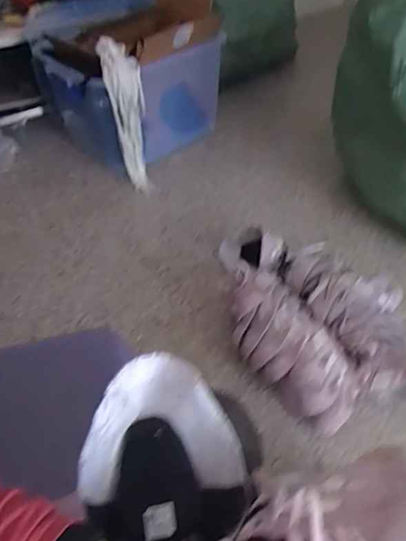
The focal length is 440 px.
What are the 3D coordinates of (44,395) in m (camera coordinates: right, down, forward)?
(-0.262, 0.211, 0.748)

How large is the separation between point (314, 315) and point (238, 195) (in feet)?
2.022

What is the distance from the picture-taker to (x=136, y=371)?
0.488 m

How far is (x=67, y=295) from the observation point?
125.7cm

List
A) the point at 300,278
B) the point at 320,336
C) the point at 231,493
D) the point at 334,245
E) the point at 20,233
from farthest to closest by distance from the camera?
the point at 20,233, the point at 334,245, the point at 300,278, the point at 320,336, the point at 231,493

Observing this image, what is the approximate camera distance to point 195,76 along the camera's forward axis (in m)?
1.597

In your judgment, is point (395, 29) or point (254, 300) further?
point (395, 29)

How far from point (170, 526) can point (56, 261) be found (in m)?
1.025

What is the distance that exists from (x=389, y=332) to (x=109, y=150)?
1118 millimetres

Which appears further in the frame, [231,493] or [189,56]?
[189,56]

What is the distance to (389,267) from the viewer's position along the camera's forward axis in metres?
1.244

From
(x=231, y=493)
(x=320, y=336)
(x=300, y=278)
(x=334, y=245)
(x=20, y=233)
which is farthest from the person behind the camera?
(x=20, y=233)

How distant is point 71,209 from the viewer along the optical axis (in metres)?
1.568

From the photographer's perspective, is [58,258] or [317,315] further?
[58,258]

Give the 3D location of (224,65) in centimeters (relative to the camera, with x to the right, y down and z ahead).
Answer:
(10.5, -94.0, 203.9)

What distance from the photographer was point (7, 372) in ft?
2.405

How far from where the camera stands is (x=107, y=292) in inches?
49.44

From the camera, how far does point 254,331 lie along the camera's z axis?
1003 mm

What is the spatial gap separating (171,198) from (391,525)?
1262mm

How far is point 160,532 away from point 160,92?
1.448 metres

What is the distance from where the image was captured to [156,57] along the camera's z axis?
1.463 m

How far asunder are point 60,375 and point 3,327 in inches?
20.09

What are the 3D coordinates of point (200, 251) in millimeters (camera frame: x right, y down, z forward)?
(-4, -58, 1377)
